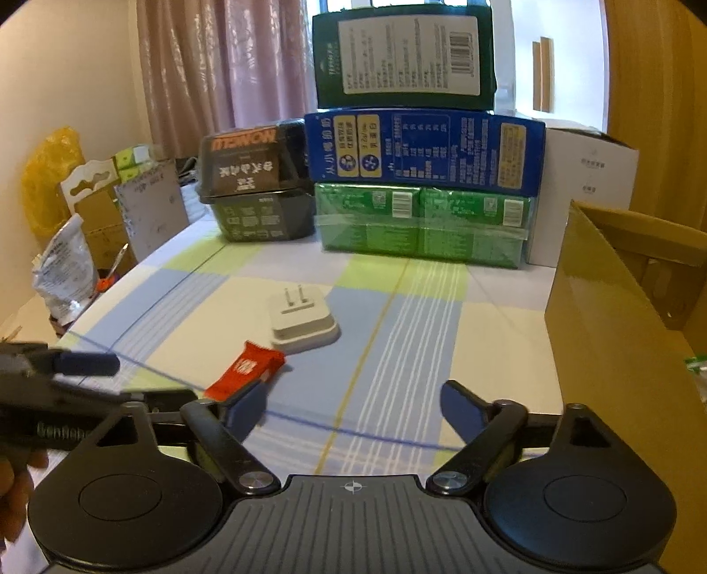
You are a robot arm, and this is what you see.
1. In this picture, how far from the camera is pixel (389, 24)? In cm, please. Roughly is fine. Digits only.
25
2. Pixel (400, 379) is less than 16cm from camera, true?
No.
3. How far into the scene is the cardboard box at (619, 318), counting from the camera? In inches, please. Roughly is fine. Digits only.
6
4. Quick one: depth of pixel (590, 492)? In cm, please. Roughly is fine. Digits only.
4
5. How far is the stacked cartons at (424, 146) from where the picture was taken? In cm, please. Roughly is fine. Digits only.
33
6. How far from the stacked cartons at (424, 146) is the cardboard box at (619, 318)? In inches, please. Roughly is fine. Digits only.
11
